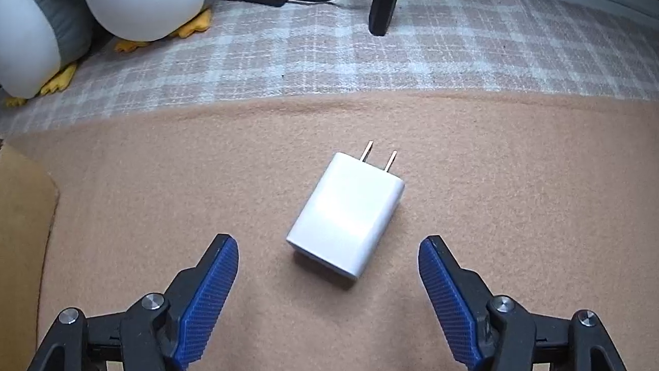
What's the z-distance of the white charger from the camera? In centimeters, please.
12.9 centimeters
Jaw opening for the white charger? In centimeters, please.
3.5 centimeters
